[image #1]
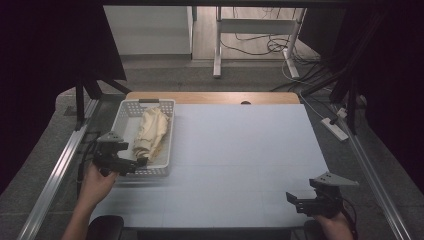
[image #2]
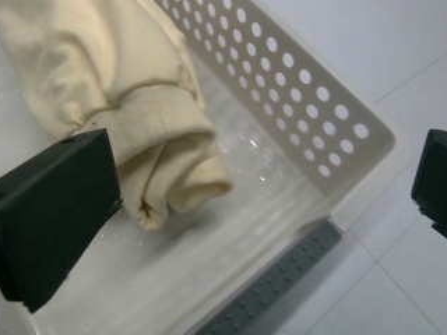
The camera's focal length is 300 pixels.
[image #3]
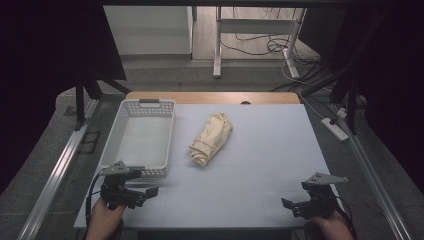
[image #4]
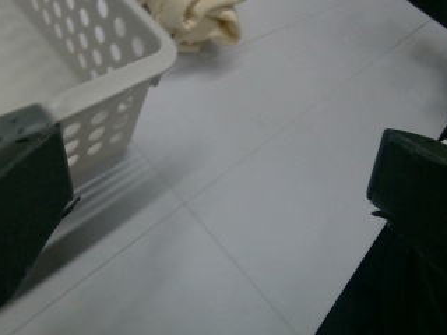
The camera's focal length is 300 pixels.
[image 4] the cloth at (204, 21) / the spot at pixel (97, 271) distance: 19.0cm.
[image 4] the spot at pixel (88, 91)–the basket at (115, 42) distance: 6.6cm.
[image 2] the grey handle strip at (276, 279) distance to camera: 10.9cm.
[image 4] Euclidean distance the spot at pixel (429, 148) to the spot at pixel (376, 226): 18.7cm.
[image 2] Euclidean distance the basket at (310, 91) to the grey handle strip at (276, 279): 11.4cm.
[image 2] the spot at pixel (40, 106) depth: 17.5cm.
